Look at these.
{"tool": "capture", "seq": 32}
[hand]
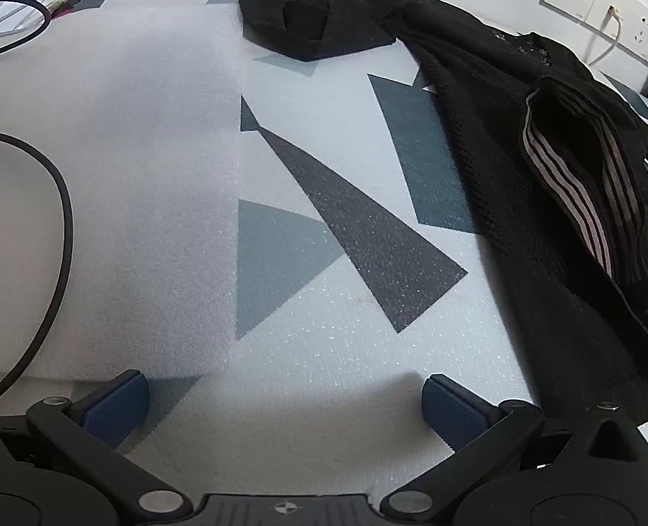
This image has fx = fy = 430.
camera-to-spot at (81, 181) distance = 0.183 meters.
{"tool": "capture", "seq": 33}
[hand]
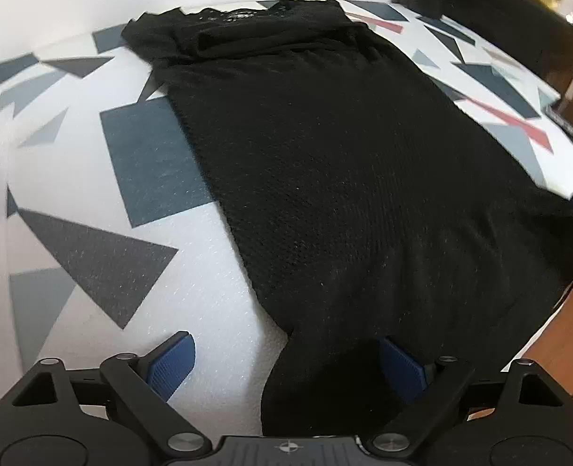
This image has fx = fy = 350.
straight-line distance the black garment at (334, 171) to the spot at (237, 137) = 0.075 meters.
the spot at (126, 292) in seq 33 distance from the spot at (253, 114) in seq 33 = 0.168 meters.
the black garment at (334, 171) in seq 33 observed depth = 0.236 meters.
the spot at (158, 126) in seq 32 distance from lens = 0.218 meters.
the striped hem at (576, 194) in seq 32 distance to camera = 0.217 meters.
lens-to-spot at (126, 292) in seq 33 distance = 0.173 meters.
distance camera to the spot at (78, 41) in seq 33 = 0.386 meters.
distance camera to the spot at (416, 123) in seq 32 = 0.274 meters.
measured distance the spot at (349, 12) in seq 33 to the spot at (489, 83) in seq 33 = 0.263 meters.
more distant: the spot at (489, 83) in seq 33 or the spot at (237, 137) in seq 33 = The spot at (489, 83) in seq 33.
